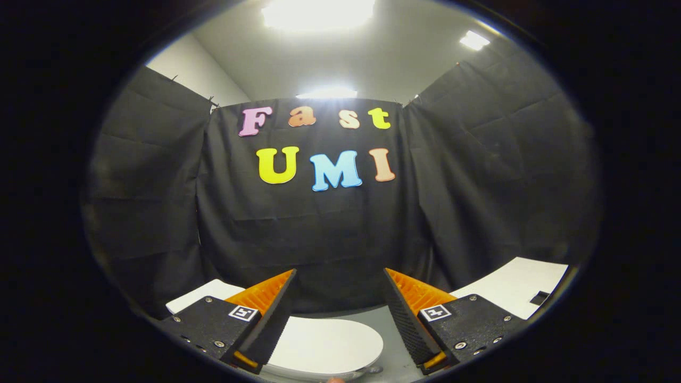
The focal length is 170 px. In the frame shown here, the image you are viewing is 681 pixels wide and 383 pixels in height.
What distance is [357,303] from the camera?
1052 millimetres

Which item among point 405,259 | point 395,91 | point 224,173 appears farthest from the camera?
point 395,91

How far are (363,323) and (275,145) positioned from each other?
1.588 metres

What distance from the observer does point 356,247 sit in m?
1.148

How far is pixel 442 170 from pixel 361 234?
2.515 feet

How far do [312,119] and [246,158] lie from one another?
66.2 cm

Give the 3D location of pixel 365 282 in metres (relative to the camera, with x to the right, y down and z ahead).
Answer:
(0.143, 0.682, 1.100)

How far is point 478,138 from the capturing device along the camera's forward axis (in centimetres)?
74.2

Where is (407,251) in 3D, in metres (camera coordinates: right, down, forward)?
(0.468, 0.463, 1.212)

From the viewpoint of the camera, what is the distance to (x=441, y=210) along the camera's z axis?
3.339 feet

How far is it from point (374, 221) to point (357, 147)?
67.1cm

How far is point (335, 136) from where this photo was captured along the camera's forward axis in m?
1.323

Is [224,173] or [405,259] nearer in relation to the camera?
[224,173]

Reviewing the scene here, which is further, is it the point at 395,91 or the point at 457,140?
the point at 395,91

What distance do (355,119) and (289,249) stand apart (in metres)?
1.329

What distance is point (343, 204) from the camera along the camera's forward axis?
1205mm

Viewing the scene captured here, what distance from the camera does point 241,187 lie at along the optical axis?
1055 mm

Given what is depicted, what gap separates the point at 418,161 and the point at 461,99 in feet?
2.184

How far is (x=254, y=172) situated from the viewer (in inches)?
43.69

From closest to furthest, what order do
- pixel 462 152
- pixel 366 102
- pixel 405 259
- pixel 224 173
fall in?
pixel 462 152
pixel 224 173
pixel 405 259
pixel 366 102

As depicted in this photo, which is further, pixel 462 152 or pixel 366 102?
pixel 366 102

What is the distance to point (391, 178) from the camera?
1.314 metres

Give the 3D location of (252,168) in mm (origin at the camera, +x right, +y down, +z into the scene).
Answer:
(-667, -250, 1110)
